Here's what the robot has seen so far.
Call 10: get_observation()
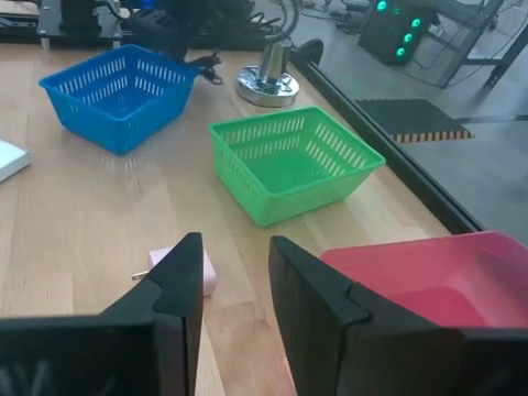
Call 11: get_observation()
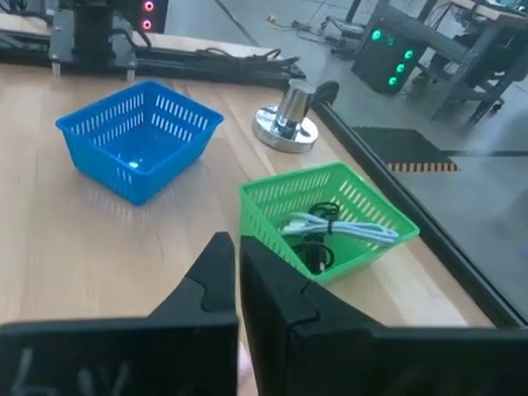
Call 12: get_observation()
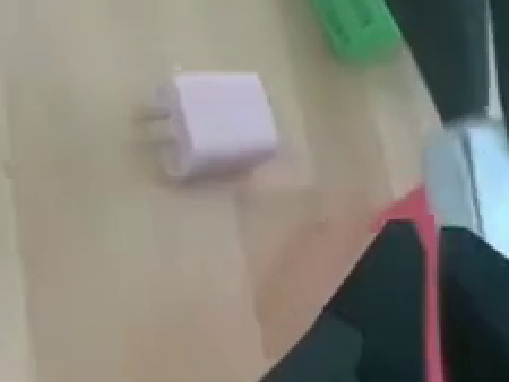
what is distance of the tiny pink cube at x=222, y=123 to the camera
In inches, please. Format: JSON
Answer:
{"value_in": 12.2}
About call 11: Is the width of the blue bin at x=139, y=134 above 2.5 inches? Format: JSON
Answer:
{"value": true}
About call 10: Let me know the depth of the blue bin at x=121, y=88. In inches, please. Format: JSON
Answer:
{"value_in": 18.9}
